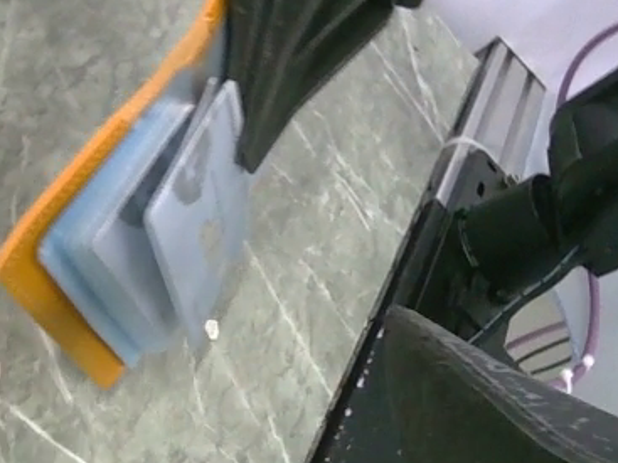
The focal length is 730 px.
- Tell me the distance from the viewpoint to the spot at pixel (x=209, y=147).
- 217 millimeters
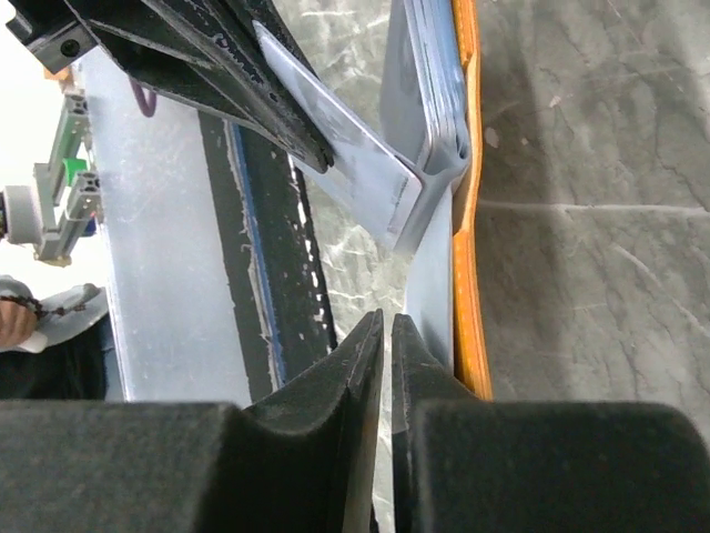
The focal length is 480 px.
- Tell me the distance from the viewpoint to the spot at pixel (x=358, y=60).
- 245 millimeters
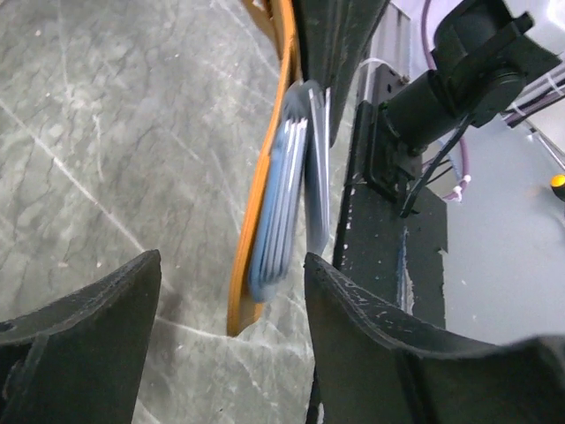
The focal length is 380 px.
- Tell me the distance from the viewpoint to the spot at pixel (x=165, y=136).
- 252 millimeters
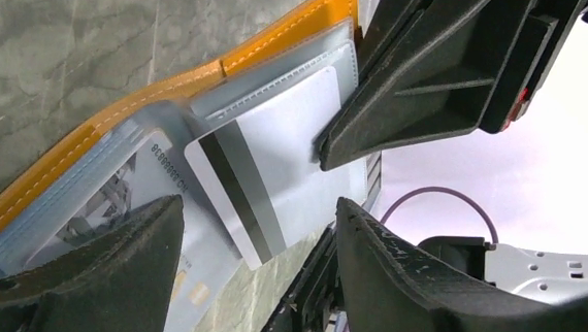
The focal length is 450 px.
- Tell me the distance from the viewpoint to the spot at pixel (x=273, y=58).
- 137 millimeters
